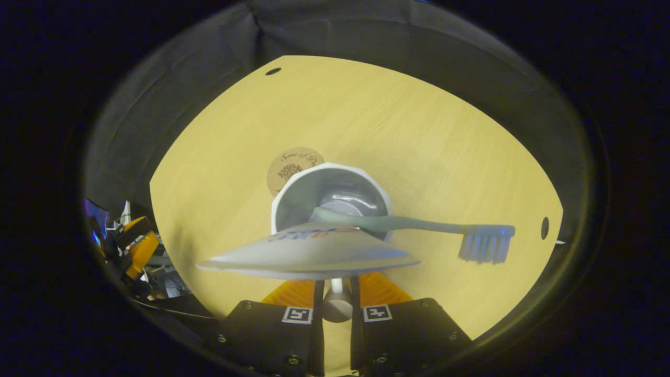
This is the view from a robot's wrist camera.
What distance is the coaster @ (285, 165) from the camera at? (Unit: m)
0.250 m

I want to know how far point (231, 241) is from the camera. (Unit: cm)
22.9 cm

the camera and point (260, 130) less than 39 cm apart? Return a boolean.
true

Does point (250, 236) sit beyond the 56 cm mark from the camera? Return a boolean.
false

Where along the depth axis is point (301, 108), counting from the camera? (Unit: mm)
287 mm

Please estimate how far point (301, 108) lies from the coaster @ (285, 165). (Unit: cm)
14.3 cm

